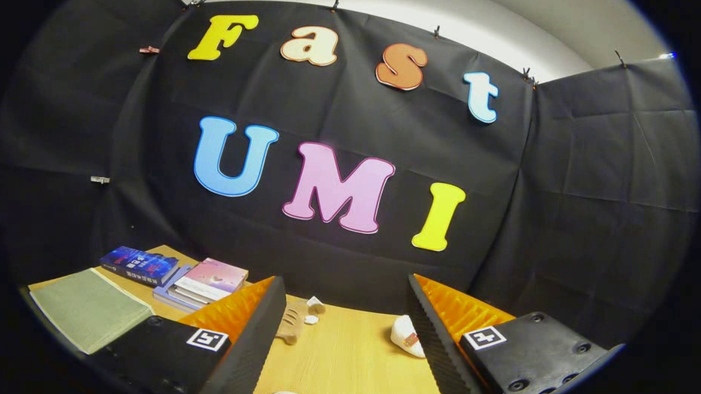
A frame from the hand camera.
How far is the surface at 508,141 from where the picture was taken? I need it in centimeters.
About 101.0 cm
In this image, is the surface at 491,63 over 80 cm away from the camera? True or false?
True
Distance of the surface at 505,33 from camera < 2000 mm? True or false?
True
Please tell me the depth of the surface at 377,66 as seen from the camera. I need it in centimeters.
About 90.1 cm
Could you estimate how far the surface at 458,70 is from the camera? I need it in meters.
About 0.964 m
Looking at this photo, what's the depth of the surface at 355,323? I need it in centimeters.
About 71.5 cm
